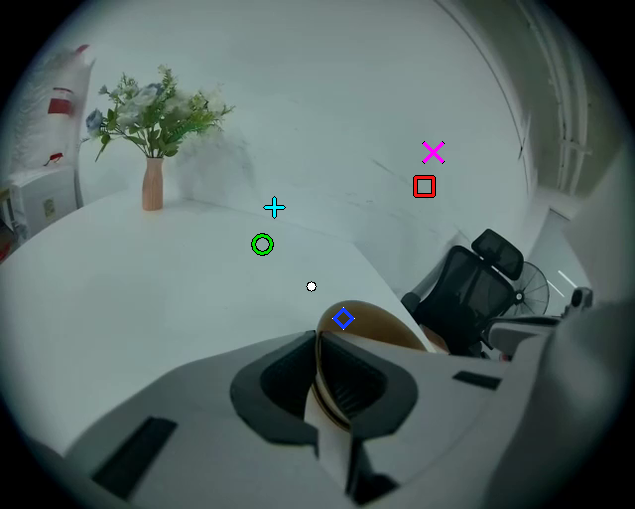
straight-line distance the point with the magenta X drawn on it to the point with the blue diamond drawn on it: 74.1 centimeters
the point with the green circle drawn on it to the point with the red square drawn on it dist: 67.2 centimeters
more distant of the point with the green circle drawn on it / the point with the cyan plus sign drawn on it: The point with the cyan plus sign drawn on it
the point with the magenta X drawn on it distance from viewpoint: 44.9 centimeters
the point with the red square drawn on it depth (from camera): 52.5 centimeters
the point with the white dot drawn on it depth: 27.9 centimeters
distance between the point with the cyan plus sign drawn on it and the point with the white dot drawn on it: 31.6 centimeters
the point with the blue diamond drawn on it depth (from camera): 13.2 centimeters
